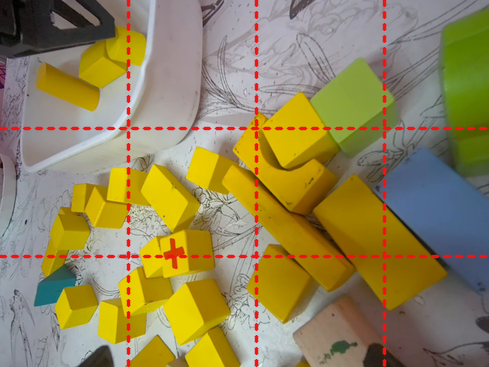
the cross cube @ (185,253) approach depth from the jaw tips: 0.090 meters.
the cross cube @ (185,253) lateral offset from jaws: Left 0.038 meters.
